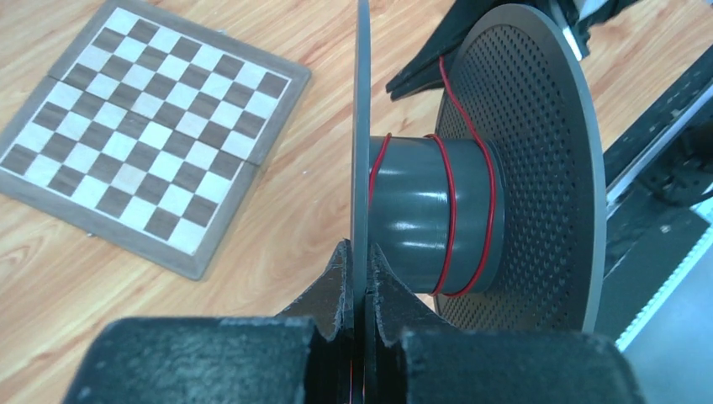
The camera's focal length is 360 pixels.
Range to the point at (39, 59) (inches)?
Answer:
18.5
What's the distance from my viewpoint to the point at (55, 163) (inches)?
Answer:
16.2
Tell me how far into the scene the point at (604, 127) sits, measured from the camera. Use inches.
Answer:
19.4
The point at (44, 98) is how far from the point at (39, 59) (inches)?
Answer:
3.3
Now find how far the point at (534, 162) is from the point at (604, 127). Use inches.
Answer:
18.3
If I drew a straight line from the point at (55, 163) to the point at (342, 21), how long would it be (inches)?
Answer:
15.7
